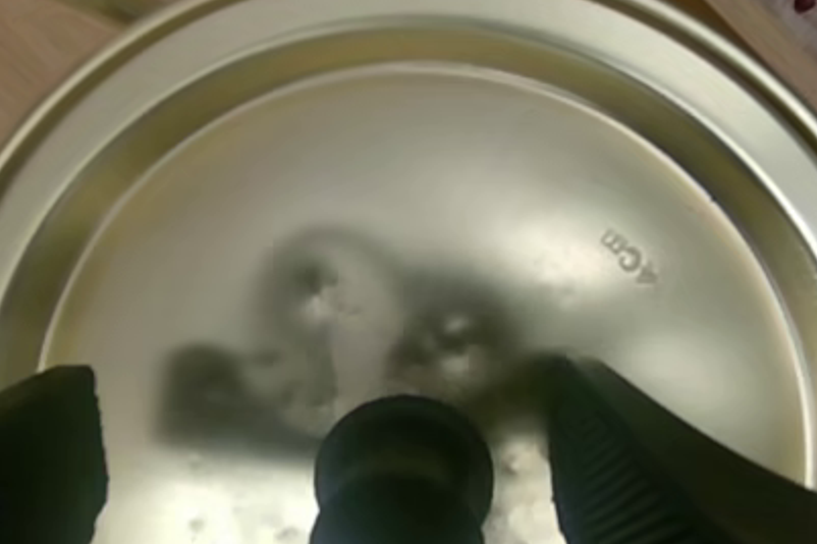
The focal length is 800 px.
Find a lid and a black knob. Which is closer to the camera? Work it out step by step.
Lid: at (351, 178), depth ~ 13.1 cm
Black knob: at (406, 469), depth ~ 10.8 cm
Compare the depths: 10.8 < 13.1
Answer: black knob
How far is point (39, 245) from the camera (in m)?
0.131
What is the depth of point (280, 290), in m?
0.131
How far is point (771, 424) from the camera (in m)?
0.131
